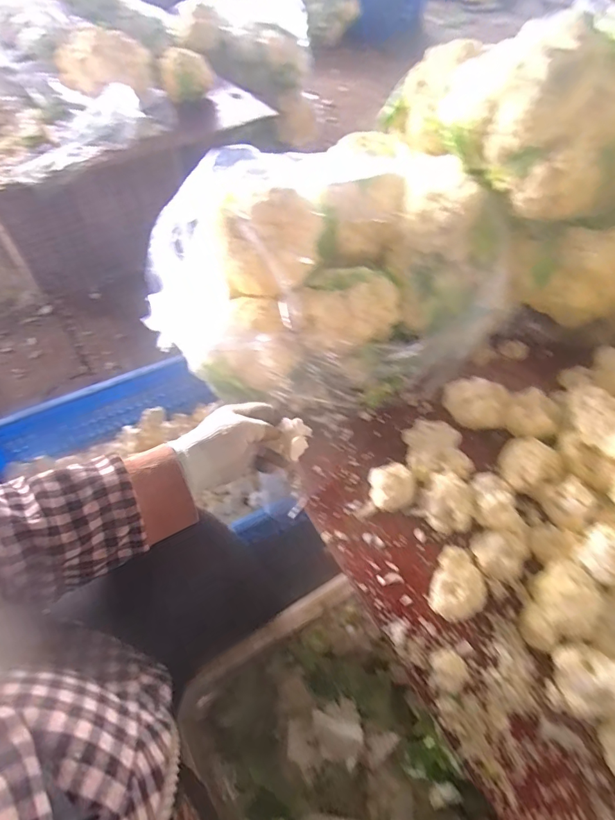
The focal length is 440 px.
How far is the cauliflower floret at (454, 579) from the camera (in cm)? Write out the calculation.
Endpoints: (455, 545), (455, 623)
Actual size ~ 8.5 cm
Size in the image = 623 - 545 = 78 px
Depth = focal length * actual size / size in the image = 440 * 8.5 / 78 = 47.9 cm
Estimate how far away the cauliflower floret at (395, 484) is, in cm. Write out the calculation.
Endpoints: (369, 487), (418, 487)
Actual size ~ 6.1 cm
Size in the image = 418 - 369 = 49 px
Depth = focal length * actual size / size in the image = 440 * 6.1 / 49 = 54.8 cm
